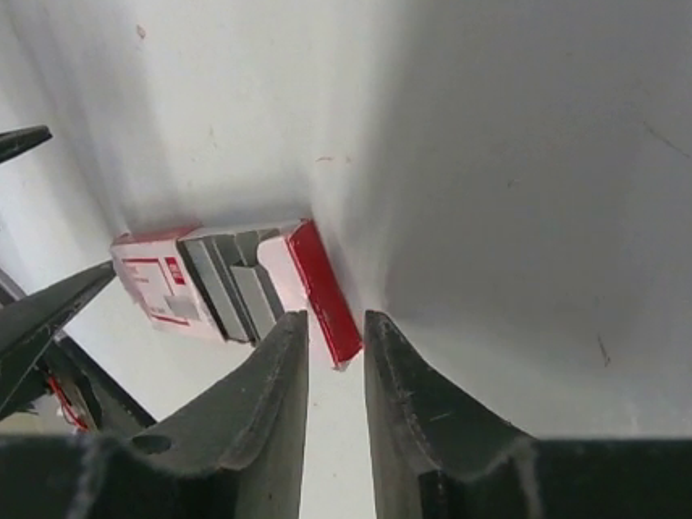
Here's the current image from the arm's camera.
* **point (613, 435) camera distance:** 0.12 m
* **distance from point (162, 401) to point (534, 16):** 0.31 m
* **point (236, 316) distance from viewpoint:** 0.19 m
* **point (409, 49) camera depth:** 0.11 m
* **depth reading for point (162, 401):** 0.35 m
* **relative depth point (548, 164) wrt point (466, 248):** -0.02 m
